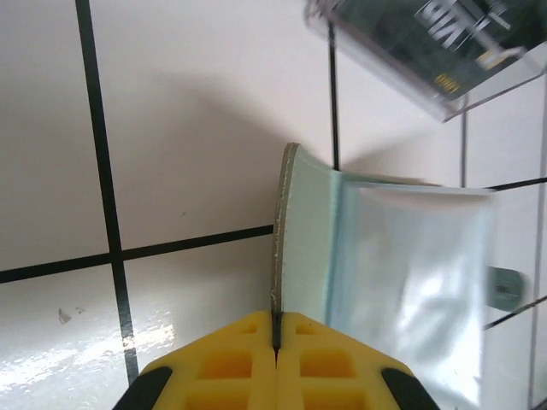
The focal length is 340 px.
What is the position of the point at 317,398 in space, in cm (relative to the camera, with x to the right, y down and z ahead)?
(0.8, 3.3, 5.8)

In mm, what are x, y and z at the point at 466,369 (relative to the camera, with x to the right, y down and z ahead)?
(90, 76, 156)

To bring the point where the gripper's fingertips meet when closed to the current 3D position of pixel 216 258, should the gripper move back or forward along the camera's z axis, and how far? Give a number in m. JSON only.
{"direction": "forward", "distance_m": 0.044}

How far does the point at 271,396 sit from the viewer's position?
5.6 cm

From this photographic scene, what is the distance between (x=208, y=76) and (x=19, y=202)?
77 mm

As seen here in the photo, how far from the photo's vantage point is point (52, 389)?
4.50 inches

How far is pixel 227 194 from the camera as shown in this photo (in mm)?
137

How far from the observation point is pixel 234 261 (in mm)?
142

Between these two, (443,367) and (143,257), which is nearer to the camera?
(143,257)

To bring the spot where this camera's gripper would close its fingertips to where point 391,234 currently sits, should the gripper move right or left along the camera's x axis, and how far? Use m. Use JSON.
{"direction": "right", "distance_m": 0.052}

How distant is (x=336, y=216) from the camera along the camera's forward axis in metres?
0.15

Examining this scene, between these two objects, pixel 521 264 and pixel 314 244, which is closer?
pixel 314 244

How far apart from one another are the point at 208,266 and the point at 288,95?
79 mm

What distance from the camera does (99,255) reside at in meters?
0.12

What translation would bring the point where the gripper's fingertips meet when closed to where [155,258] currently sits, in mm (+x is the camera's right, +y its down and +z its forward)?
(-45, -15, 32)

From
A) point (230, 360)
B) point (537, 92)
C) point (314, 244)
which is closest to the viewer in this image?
point (230, 360)

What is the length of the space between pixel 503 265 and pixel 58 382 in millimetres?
276

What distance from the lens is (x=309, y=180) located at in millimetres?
142

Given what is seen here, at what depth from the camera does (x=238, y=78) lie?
0.13 meters

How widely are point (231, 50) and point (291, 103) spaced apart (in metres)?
0.03

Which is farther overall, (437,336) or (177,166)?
(437,336)

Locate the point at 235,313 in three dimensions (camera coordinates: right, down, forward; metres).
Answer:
(-0.016, 0.045, 0.144)

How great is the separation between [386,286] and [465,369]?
5.5 cm

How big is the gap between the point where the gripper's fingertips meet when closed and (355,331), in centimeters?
7.1

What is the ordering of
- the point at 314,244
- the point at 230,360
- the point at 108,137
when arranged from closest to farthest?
1. the point at 230,360
2. the point at 108,137
3. the point at 314,244

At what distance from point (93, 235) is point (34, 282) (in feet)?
0.07

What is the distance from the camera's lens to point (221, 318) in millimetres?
142
